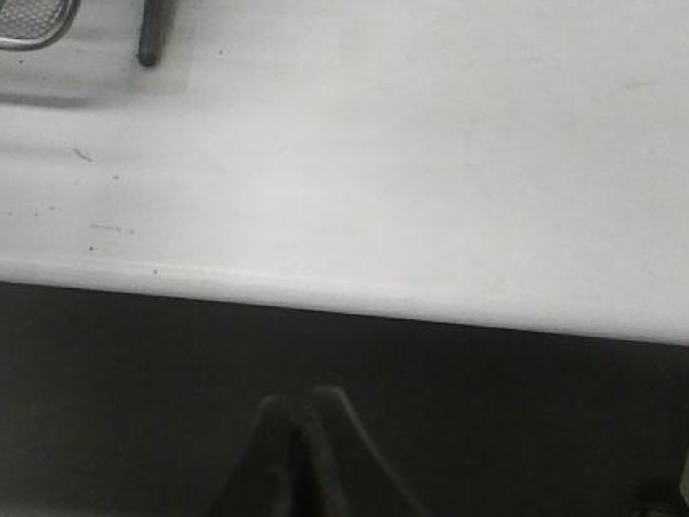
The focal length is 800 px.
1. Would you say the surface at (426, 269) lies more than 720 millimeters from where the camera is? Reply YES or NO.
NO
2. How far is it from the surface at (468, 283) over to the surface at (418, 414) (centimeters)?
roughly 73.1 centimeters
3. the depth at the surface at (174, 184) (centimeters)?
roughly 37.4 centimeters
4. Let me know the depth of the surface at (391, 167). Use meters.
roughly 0.382 meters
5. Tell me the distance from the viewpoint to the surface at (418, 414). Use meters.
roughly 1.066 meters
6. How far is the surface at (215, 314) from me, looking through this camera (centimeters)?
roughly 107.4 centimeters
